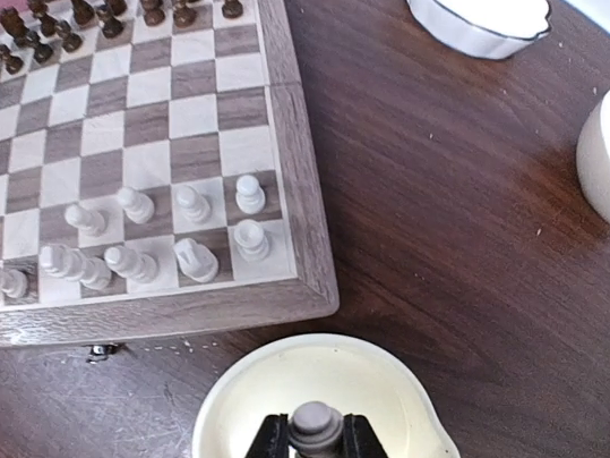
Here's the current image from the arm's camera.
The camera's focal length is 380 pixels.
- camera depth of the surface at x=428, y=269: 9.2in.
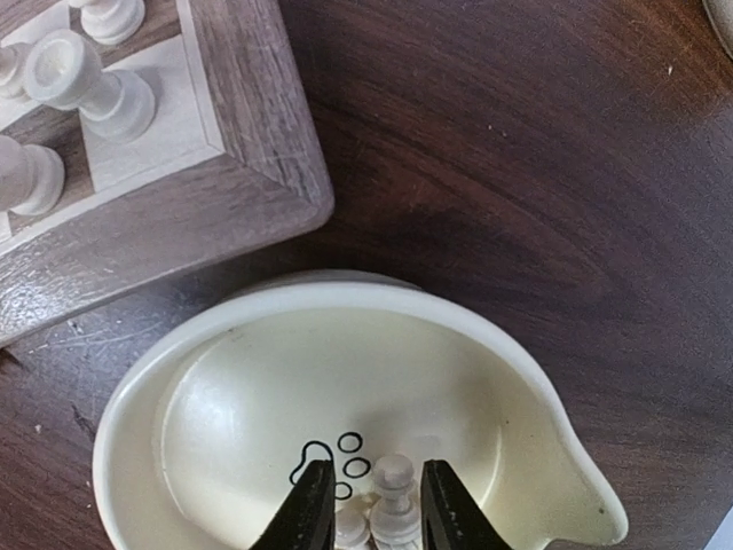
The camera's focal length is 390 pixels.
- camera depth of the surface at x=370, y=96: 4.1in.
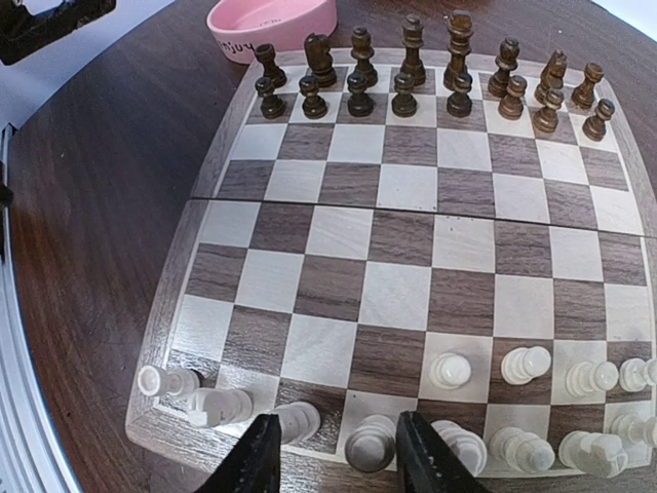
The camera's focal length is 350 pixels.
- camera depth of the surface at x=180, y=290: 6.8in.
